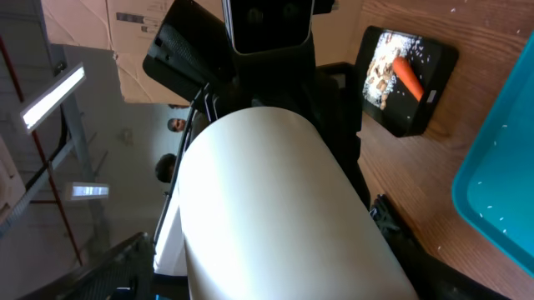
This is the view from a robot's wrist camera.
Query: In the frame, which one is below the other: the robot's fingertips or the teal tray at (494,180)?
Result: The robot's fingertips
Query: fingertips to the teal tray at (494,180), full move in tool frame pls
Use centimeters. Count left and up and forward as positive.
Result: (-32.5, -12.9, 26.0)
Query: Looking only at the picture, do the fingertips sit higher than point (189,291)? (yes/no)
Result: Yes
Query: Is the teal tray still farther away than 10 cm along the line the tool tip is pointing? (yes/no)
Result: Yes
